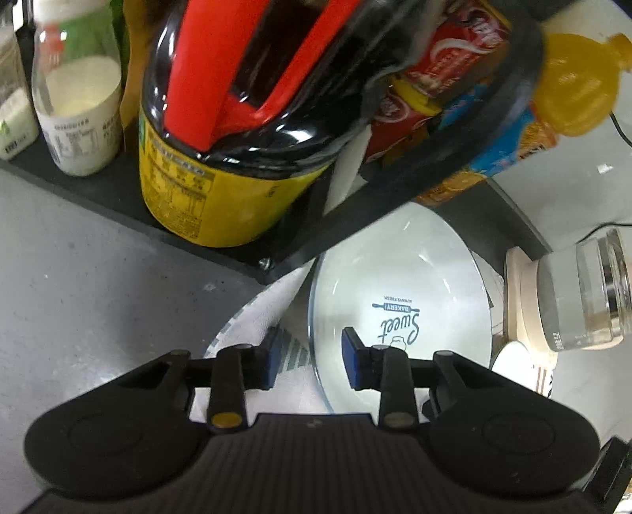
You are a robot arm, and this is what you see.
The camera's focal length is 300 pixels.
### From this vantage point, how far off is the spot at pixel (157, 93), in m? Tell me briefly.
Estimated at 0.078 m.

### What depth would a depth sensor at the camera report for the spot at pixel (268, 239), in m? Tell me briefly.
0.173 m.

### Between the spot at pixel (262, 152) and the spot at pixel (371, 283), how far is it, in m? Tell me briefly.
roughly 0.159 m

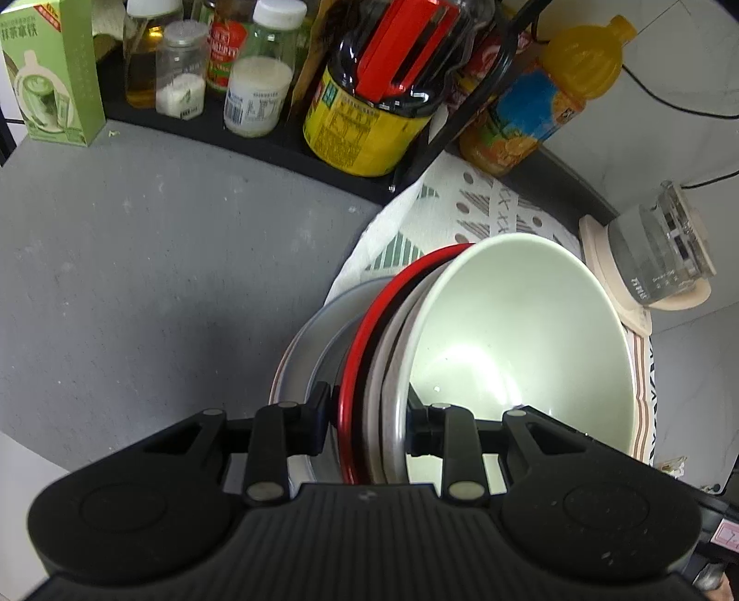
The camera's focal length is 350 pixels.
### From this vantage point, how far off is the spot at pixel (122, 318), in m? Tell me briefly.
Estimated at 0.201 m.

### What depth would a depth sensor at the camera report for the spot at pixel (524, 192), in m? Tell me briefly.
0.416 m.

### Between the spot at pixel (580, 537) and the spot at pixel (553, 307), how far is it, in m? Tell me briefly.
roughly 0.147 m

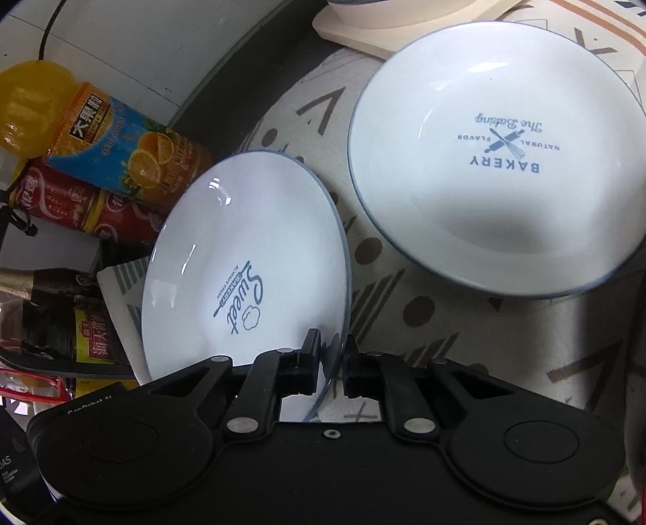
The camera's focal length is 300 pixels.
### From this vantage point, how far off is the spot at pixel (519, 260), in m? Tell me briefly.
Estimated at 0.124 m.

### What depth would a depth sensor at the camera report for the spot at pixel (517, 475), in m? Tell me briefly.
0.036 m.

### Between the spot at pixel (419, 488) and the spot at pixel (519, 260), how far is it, in m? Tell me briefly.
roughly 0.121 m

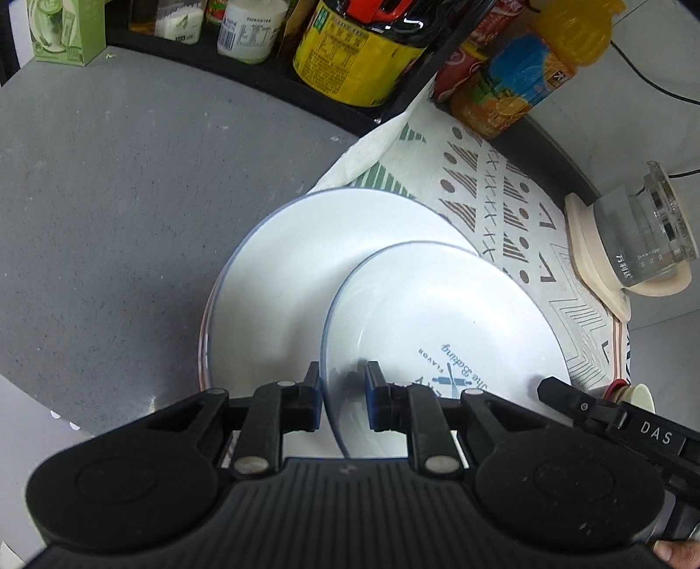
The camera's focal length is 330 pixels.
### From this vantage point, how far off is the spot at pixel (517, 169), in m? Tell me briefly.
Estimated at 0.367 m.

### What depth would a depth sensor at the camera report for the spot at pixel (259, 29), in m? Tell me briefly.
0.198 m.

### Between the spot at pixel (487, 271) and the spot at pixel (259, 29), how far is it, in m? Tell me briefly.
roughly 0.261 m

